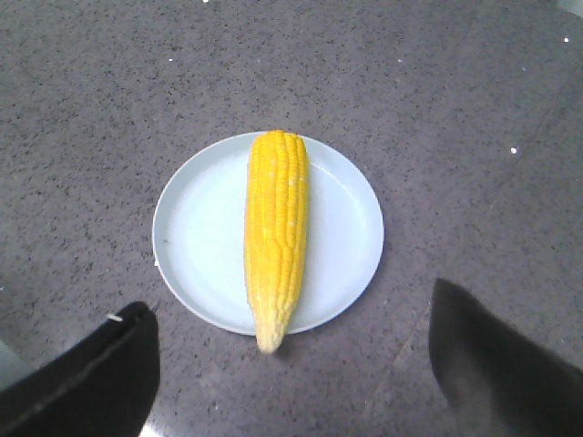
### How much do the fingers need to go left or right to get in line with the plate at (199, 216)?
Left by 3.2in.

### Side of the corn at (276, 213) with respect to the end effector: left or right?
Left.

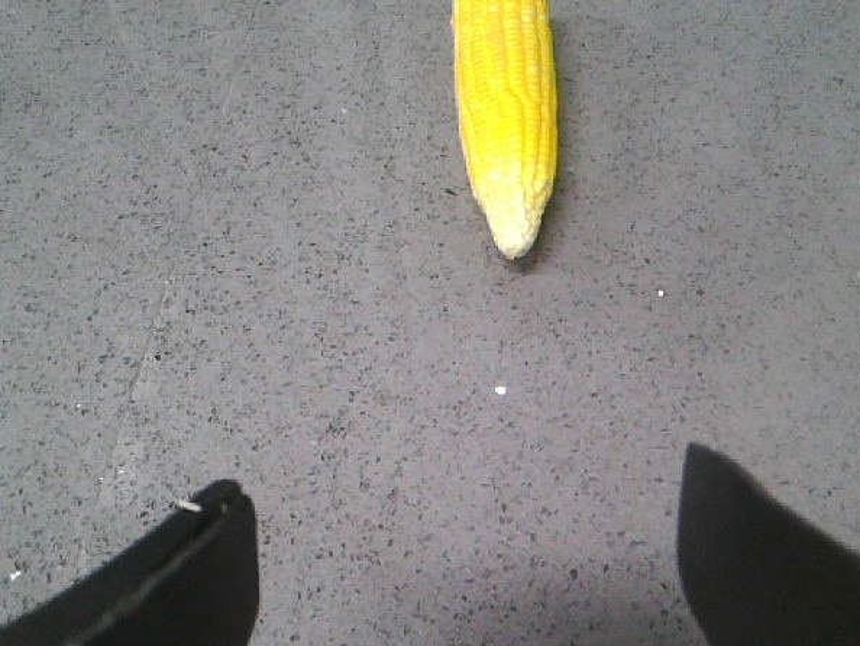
### How much do the fingers need to go left or right to get in line with the corn at (503, 42)?
Right by 0.6in.

